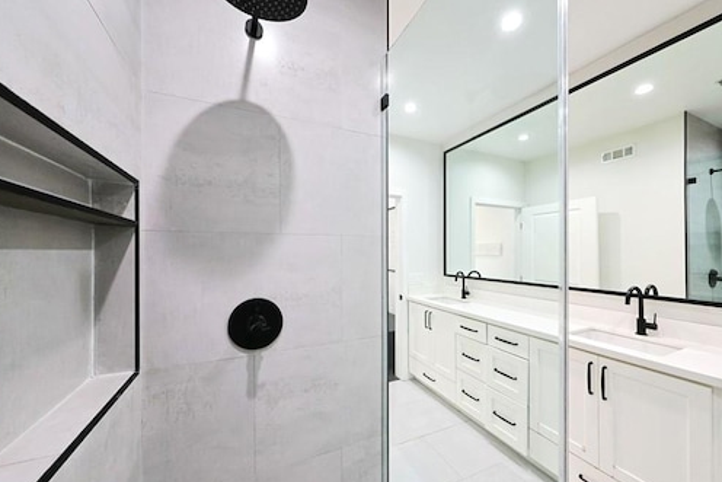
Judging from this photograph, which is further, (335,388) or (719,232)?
(719,232)

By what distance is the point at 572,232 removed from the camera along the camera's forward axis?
85.5 inches

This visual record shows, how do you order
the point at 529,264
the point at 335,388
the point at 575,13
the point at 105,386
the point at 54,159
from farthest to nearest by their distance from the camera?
the point at 575,13
the point at 529,264
the point at 335,388
the point at 105,386
the point at 54,159

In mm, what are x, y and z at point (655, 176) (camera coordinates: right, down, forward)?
(1711, -363, 1819)

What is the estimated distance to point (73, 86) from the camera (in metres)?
0.53

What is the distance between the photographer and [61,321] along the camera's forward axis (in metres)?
0.62

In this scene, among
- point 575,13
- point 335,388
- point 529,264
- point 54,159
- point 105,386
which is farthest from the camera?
point 575,13

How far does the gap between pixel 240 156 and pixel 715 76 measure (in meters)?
2.35

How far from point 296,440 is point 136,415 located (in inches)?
20.0

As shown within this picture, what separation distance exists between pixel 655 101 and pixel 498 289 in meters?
1.52

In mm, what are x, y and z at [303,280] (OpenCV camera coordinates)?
(-212, 147, 1053)

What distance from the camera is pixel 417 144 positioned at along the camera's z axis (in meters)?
1.86

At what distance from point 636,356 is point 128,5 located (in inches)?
90.0

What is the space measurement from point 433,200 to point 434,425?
1361 millimetres

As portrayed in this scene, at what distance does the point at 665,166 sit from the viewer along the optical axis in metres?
1.79

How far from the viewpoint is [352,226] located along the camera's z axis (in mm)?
1150

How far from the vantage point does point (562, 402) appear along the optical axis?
32.9 inches

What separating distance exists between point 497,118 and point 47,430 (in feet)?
6.07

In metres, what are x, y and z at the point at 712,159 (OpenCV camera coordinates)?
(1.79, -0.41, 1.61)

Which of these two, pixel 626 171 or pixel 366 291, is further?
pixel 626 171

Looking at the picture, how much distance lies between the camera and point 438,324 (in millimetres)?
1787

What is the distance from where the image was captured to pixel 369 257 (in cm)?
118

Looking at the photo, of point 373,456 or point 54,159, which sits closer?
point 54,159
